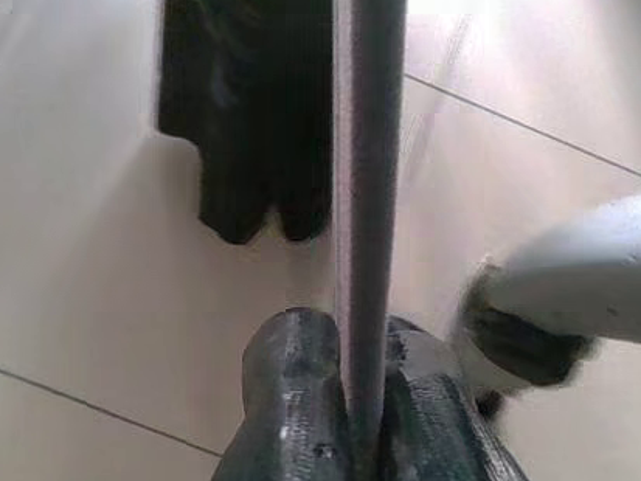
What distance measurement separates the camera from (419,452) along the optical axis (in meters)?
0.06

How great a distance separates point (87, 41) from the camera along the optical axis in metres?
0.85

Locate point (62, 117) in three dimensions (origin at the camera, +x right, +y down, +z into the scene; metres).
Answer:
(-0.332, -0.158, 0.825)

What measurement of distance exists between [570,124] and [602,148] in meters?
0.06

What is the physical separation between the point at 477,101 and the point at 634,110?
236 mm

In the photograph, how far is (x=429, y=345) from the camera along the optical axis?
0.08 metres

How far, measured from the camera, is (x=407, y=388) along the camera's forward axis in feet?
0.23

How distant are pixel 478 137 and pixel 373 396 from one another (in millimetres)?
885

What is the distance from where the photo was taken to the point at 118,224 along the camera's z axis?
0.81m

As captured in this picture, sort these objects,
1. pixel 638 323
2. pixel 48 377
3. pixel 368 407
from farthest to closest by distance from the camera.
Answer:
pixel 48 377 → pixel 638 323 → pixel 368 407

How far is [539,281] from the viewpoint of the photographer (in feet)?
1.40

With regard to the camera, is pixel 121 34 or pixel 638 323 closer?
pixel 638 323

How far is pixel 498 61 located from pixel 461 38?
0.206 feet

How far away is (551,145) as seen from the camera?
926 mm

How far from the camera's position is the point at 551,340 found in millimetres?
471

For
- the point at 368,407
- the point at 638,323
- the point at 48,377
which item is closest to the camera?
the point at 368,407

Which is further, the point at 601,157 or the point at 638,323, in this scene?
the point at 601,157

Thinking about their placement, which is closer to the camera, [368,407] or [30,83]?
[368,407]

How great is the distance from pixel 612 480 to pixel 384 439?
2.883ft

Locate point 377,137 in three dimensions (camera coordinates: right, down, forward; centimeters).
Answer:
(0.6, -1.0, 6.3)

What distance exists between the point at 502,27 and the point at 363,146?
3.215ft

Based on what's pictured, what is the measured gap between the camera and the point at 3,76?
0.82 m

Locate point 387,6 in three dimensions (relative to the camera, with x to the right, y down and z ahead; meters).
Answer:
(0.006, -0.022, 0.062)
